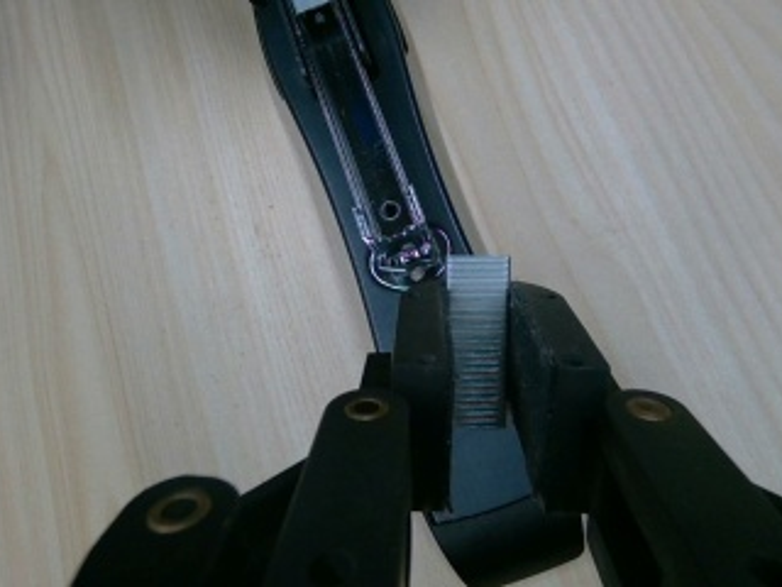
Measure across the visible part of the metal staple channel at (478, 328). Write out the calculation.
Real size ≈ 3.3 cm
Edges: (478, 258), (478, 426)
Size in the image = 426 − 258 = 168 px
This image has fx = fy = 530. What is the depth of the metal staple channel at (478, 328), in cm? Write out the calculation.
Depth = focal length × real size ÷ size in the image = 530 × 3.3 ÷ 168 = 10.4 cm
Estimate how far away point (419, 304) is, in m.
0.094
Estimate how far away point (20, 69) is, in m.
0.232
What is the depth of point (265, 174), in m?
0.209
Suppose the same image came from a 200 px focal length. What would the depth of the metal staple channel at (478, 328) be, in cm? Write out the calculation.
Depth = focal length × real size ÷ size in the image = 200 × 3.3 ÷ 168 = 3.9 cm
